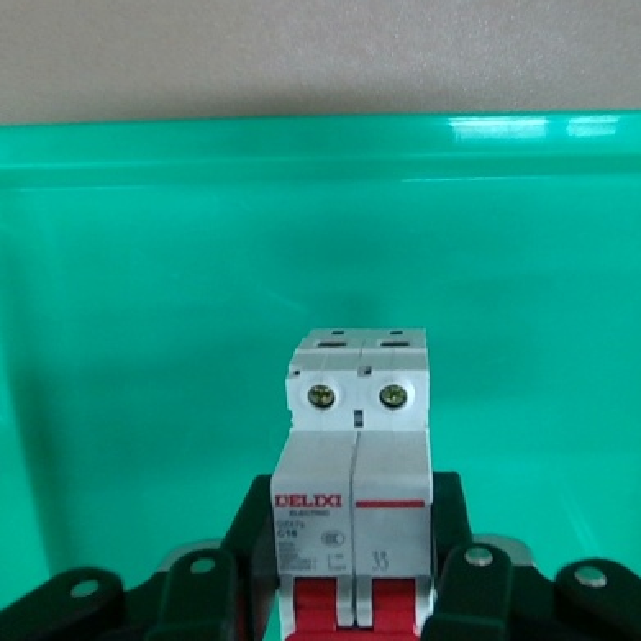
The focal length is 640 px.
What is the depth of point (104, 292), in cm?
24.7
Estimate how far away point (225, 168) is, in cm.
21.3
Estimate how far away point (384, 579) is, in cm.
14.1
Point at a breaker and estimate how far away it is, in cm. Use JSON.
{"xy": [351, 490], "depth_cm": 14.0}
